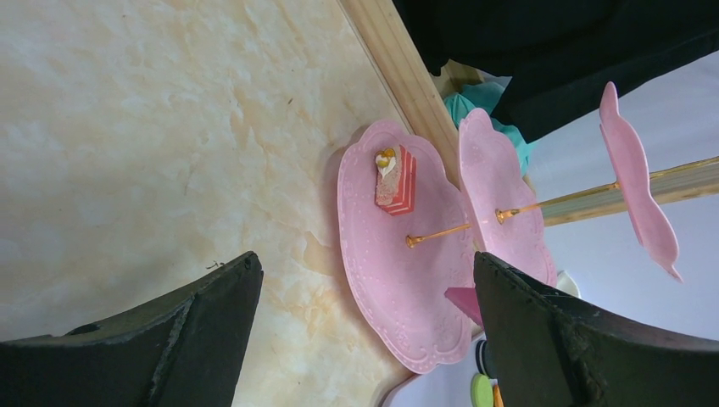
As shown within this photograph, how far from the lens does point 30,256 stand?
16.1 cm

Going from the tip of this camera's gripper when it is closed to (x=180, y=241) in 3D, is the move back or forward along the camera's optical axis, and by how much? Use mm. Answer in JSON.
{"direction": "forward", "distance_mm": 64}

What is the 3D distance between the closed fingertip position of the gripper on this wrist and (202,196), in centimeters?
13.4

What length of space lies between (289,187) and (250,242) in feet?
0.193

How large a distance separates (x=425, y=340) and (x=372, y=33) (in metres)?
0.341

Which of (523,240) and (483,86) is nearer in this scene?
(523,240)

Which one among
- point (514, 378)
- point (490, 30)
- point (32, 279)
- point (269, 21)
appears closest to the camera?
point (514, 378)

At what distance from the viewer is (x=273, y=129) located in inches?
11.50

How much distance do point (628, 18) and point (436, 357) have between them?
1.303ft

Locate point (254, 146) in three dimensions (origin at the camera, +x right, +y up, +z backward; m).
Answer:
(-0.083, 0.043, -0.274)

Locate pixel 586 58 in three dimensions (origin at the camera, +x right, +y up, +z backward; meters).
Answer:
(0.240, 0.158, -0.393)

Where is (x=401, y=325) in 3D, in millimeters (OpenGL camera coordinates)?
(34, -115, -347)

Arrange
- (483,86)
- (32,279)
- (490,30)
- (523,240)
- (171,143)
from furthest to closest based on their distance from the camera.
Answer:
(483,86)
(490,30)
(523,240)
(171,143)
(32,279)

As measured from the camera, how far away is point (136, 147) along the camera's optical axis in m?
0.207

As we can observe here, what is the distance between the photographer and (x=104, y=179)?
0.191 metres

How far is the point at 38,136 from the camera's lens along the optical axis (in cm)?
17.4

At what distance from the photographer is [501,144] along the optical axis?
1.252ft

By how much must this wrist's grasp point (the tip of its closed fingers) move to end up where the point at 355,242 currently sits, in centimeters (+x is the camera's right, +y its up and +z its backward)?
(-0.8, -1.5, -17.5)

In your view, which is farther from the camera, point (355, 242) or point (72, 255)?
point (355, 242)

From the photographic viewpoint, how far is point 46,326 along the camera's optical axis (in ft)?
0.524

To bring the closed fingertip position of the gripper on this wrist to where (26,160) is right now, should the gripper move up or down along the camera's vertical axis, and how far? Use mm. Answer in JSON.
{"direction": "up", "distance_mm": 39}

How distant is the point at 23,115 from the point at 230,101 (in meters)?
0.119

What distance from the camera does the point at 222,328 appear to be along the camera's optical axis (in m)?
0.102

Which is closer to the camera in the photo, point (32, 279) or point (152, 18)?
point (32, 279)

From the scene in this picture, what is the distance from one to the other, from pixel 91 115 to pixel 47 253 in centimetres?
7.5

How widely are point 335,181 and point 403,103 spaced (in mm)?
175

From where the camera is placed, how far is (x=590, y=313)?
81 mm
